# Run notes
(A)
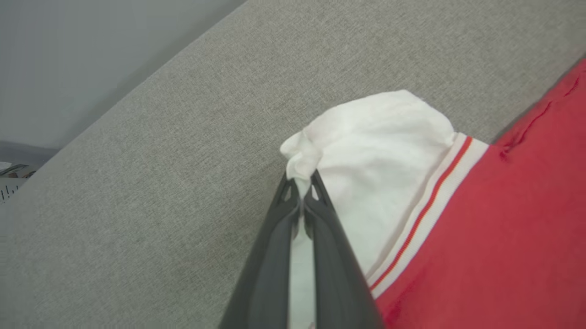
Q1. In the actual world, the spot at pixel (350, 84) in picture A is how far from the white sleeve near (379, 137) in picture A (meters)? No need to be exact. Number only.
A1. 0.05

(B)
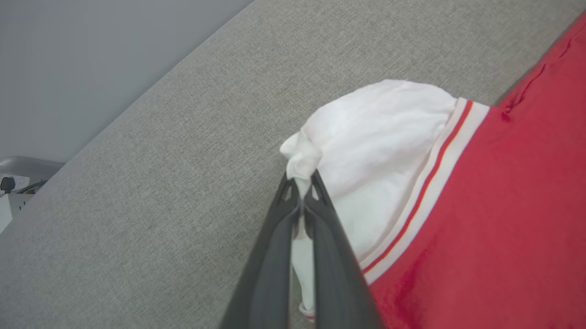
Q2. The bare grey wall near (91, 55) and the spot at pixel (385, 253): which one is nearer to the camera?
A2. spot at pixel (385, 253)

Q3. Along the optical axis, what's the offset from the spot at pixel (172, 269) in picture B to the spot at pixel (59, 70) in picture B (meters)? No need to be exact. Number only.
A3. 0.16

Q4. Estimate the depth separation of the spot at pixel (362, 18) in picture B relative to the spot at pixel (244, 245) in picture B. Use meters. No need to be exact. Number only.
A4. 0.03

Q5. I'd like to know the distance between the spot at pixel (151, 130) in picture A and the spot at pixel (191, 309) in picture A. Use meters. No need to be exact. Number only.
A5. 0.13

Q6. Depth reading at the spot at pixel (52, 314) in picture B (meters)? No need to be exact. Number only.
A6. 0.16

